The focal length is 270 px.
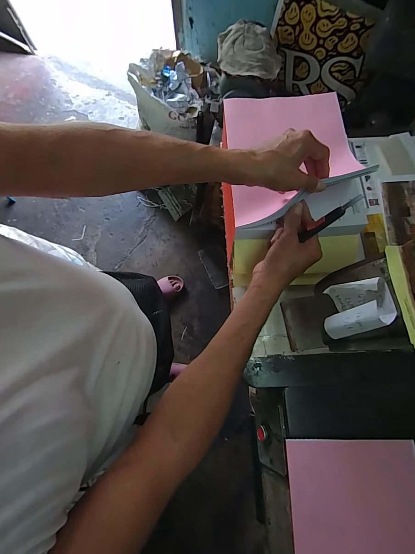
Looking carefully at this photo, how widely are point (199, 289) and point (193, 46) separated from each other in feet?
3.844

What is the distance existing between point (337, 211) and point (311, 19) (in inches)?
31.01

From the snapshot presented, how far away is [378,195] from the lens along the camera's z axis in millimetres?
637

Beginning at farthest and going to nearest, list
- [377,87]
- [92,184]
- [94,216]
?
[94,216]
[377,87]
[92,184]

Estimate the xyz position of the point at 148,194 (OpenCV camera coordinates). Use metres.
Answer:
(-0.369, -0.515, 1.711)

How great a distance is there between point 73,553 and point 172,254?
143.4 centimetres

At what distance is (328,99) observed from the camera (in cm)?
51.1

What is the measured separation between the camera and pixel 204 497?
1276 millimetres

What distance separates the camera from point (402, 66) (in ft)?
2.202

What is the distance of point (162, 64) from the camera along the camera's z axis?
1.161m

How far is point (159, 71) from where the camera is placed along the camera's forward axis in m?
1.161

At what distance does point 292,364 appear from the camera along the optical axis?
52.8 centimetres

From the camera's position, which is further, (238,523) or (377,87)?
(238,523)

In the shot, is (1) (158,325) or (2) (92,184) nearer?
(2) (92,184)

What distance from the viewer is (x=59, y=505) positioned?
0.607 ft

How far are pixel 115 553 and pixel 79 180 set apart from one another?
354mm

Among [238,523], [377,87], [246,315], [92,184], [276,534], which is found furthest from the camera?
[238,523]

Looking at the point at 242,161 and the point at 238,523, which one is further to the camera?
the point at 238,523

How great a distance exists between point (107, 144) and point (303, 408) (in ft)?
1.717

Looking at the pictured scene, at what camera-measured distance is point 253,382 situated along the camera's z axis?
51.7cm

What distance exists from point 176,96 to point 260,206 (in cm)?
96.9

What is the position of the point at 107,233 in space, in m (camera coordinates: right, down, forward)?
(-0.603, -0.265, 1.653)

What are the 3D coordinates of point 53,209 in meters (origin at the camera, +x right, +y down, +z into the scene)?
(-0.966, -0.423, 1.720)
